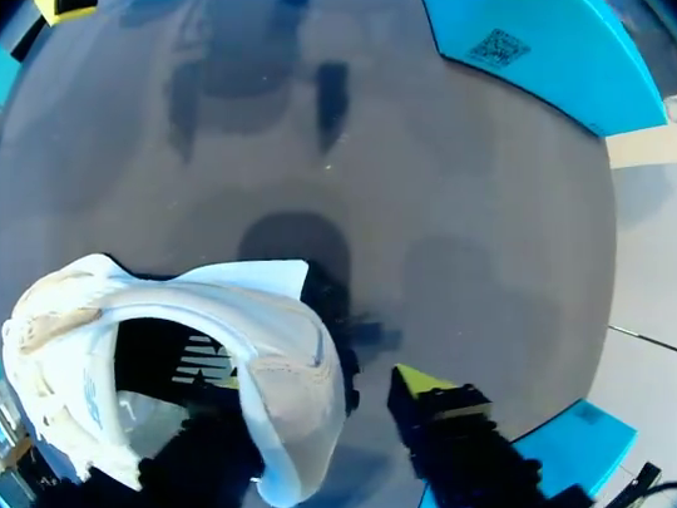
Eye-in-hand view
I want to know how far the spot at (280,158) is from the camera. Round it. About 6 inches
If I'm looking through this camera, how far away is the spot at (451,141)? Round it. About 7 inches
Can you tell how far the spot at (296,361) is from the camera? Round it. About 3 inches
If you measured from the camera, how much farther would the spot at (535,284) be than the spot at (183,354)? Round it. About 3 inches
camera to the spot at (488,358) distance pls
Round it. About 7 inches
